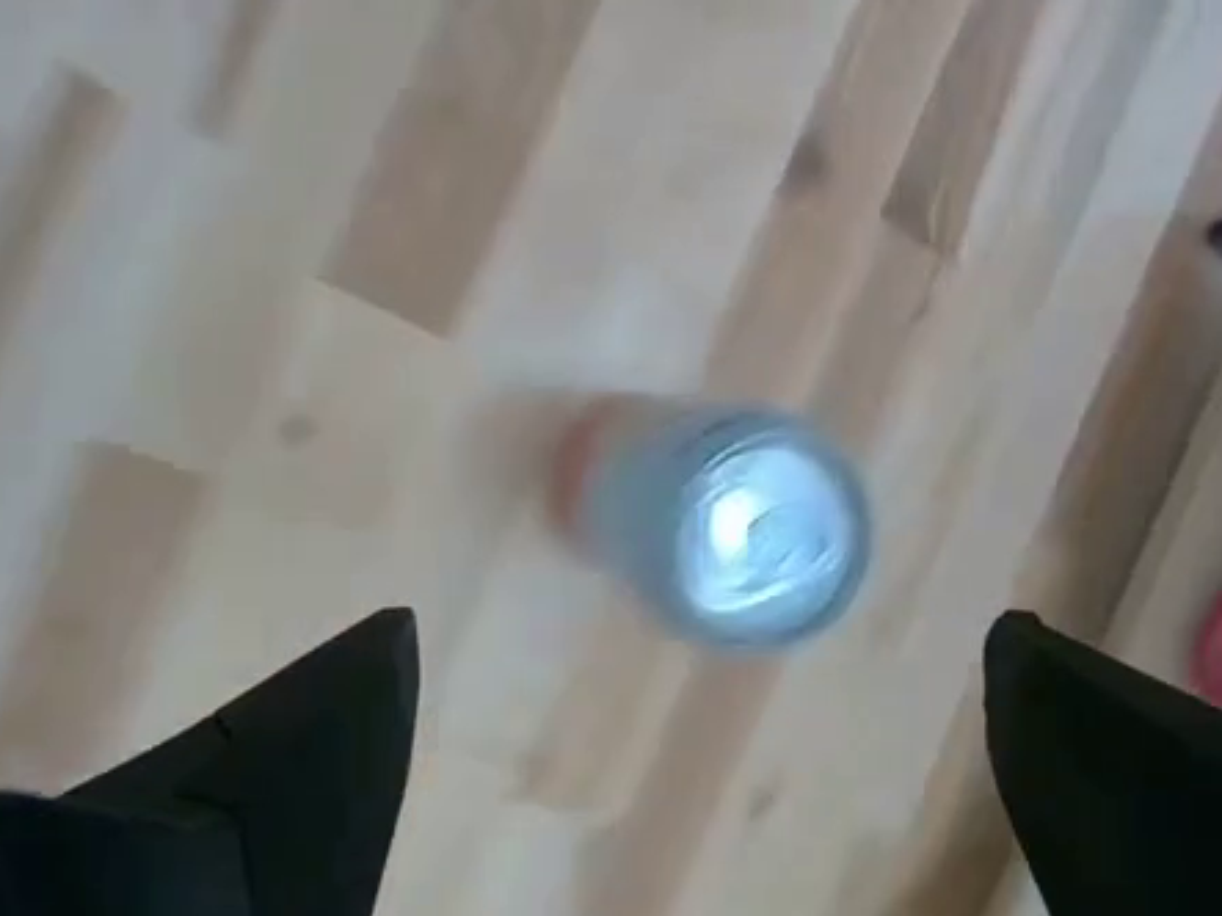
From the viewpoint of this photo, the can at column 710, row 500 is 8.4in away.
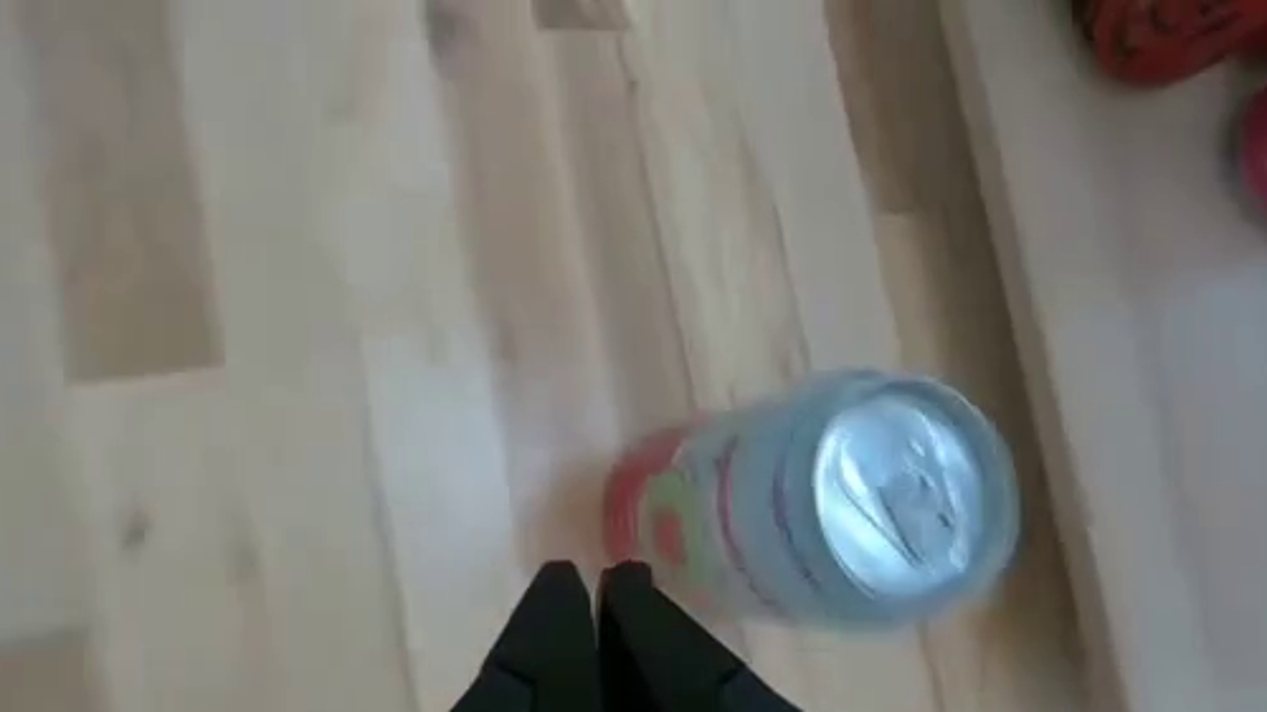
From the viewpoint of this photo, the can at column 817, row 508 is 7.2in away.
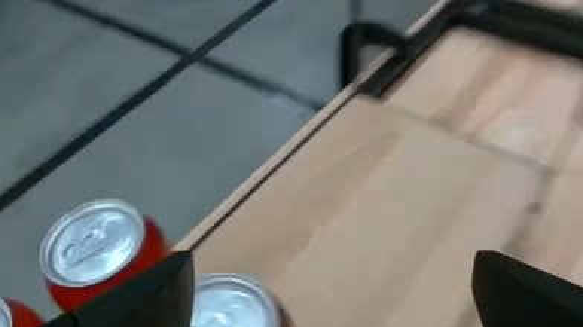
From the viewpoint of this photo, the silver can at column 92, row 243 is 9.6in away.
